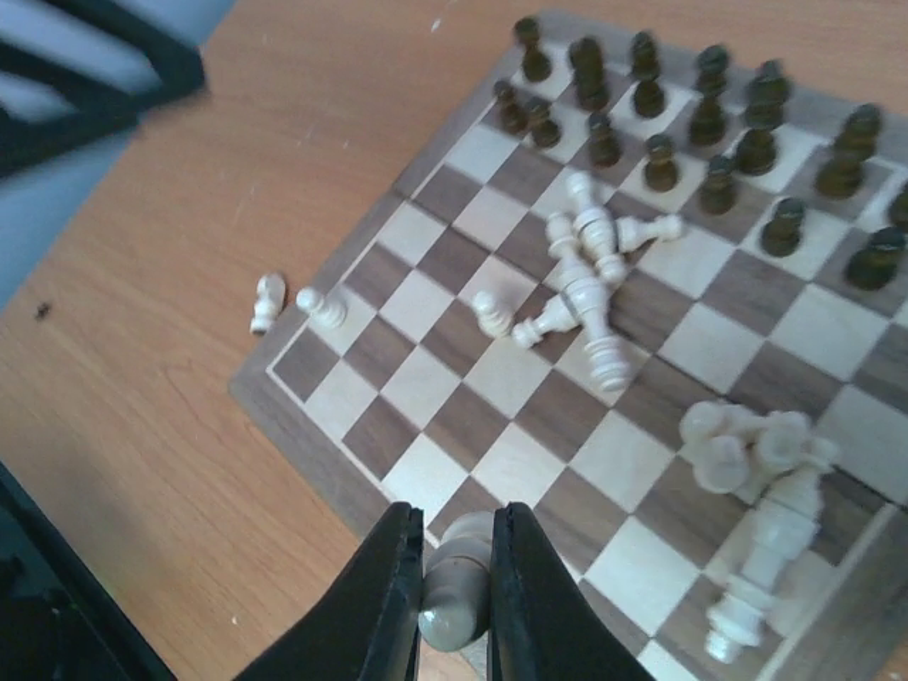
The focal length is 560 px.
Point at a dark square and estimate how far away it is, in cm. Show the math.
Location: (752, 291)
Edges: (721, 272), (784, 310)
Apparent span = √((784 - 721)² + (310 - 272)²) = 74 px
Real span ≈ 2.8 cm
Depth = focal length × real span / apparent span = 560 × 2.8 / 74 = 21.2 cm
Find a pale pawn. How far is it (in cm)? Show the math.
Location: (327, 311)
Edges: (296, 296), (343, 320)
Apparent span = √((343 - 296)² + (320 - 296)²) = 53 px
Real span ≈ 2.8 cm
Depth = focal length × real span / apparent span = 560 × 2.8 / 53 = 29.6 cm
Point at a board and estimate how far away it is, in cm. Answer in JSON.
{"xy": [392, 405], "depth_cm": 26.6}
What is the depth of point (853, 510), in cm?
18.9
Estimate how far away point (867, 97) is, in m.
0.26
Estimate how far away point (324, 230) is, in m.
0.35
